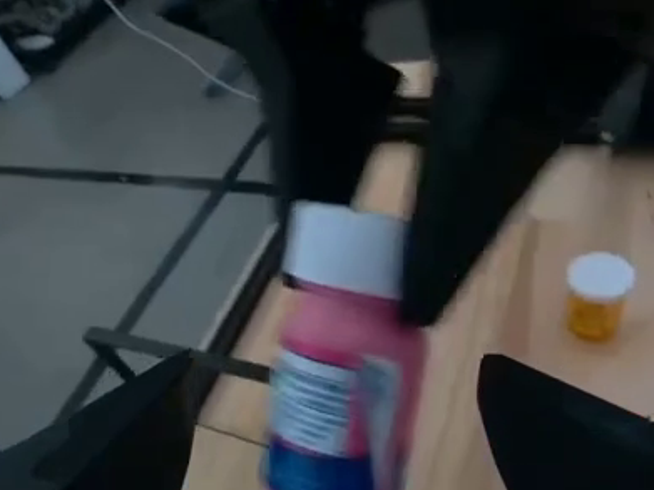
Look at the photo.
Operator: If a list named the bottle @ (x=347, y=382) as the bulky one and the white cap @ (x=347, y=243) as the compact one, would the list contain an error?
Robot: no
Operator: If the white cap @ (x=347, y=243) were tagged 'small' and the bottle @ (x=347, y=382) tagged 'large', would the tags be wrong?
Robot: no
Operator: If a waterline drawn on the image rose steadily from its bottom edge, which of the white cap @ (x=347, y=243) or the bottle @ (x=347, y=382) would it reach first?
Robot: the bottle
